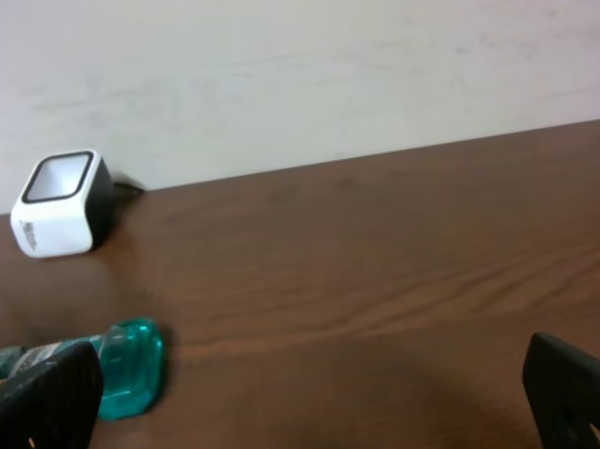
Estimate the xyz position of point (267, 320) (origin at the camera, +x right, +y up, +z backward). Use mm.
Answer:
(-26, -79, -344)

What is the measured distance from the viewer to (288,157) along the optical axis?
0.59m

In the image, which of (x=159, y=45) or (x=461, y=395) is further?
(x=159, y=45)

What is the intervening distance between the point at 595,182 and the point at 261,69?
40.7 cm

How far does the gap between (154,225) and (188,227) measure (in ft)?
0.17

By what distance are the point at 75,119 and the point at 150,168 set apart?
0.11 metres

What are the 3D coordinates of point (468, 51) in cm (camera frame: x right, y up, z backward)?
(21.6, 22.2, -52.9)

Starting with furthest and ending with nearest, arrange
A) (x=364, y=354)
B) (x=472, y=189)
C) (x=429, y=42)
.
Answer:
1. (x=429, y=42)
2. (x=472, y=189)
3. (x=364, y=354)

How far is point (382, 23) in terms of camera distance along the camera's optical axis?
506 mm

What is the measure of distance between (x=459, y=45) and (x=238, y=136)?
30.9cm

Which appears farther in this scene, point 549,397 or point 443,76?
point 443,76

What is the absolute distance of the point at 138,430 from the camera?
27.5 centimetres

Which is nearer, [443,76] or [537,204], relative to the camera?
[537,204]

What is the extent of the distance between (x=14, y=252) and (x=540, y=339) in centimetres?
57.9

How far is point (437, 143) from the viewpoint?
59.1 cm

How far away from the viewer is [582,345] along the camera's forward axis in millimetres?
276

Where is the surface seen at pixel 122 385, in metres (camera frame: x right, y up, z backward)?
(-0.118, -0.107, -0.276)

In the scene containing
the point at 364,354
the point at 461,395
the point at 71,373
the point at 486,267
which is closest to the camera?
the point at 71,373

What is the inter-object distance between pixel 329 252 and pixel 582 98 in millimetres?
446

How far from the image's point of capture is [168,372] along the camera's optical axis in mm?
312

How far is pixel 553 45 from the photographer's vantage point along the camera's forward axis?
1.747 feet

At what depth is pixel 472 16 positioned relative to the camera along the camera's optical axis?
1.668 ft

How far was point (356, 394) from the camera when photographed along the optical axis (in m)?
0.27
